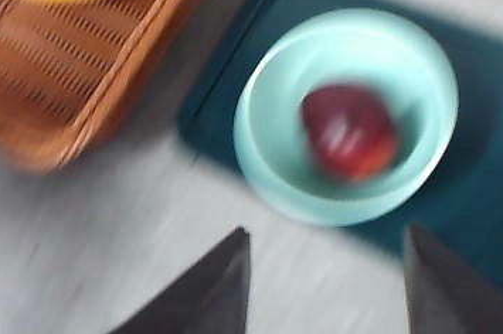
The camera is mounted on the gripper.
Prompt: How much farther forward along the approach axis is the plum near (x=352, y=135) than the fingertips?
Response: 211 mm

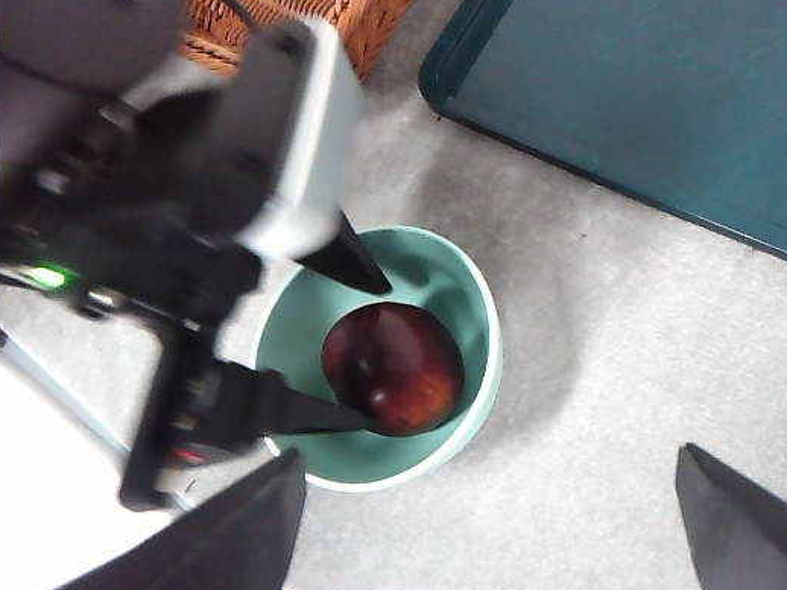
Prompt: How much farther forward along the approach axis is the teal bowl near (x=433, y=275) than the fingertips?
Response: 200 mm

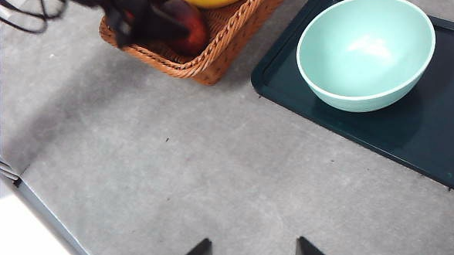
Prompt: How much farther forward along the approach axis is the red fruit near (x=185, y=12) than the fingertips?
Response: 340 mm

